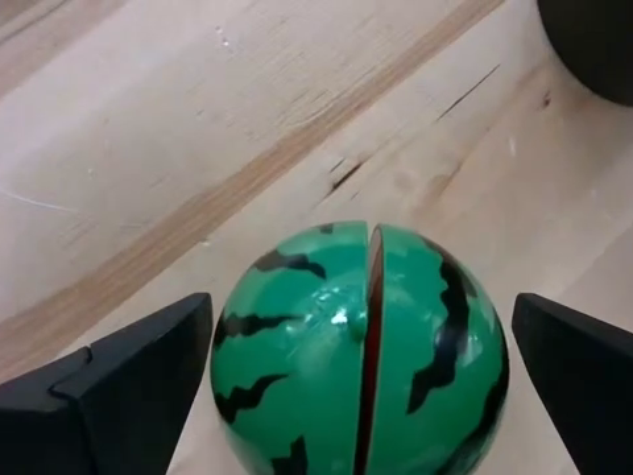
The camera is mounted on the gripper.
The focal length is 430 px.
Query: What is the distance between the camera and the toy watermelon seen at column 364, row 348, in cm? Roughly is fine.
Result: About 7 centimetres
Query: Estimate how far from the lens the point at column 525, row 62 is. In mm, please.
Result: About 138 millimetres
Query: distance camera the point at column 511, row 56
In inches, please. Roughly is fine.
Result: About 5 inches
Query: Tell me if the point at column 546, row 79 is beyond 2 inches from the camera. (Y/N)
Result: Y
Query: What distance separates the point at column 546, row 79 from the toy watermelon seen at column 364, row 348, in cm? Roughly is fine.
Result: About 12 centimetres
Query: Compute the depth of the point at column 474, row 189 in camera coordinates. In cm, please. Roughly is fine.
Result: About 13 centimetres
